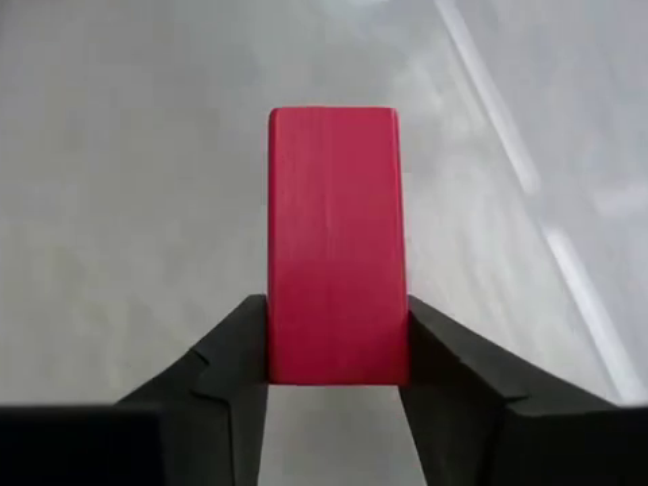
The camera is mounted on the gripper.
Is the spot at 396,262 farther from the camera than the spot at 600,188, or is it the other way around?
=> the spot at 600,188
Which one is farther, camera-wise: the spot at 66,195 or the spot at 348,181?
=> the spot at 66,195
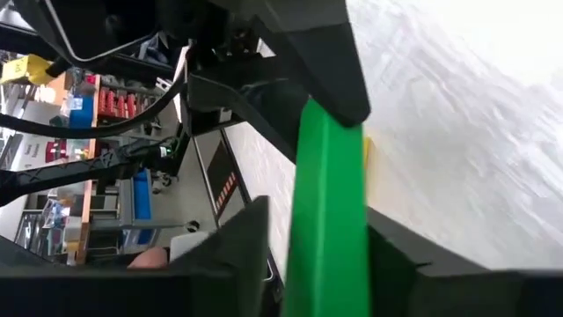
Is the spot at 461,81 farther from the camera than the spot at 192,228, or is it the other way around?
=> the spot at 192,228
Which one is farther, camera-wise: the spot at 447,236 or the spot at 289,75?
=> the spot at 447,236
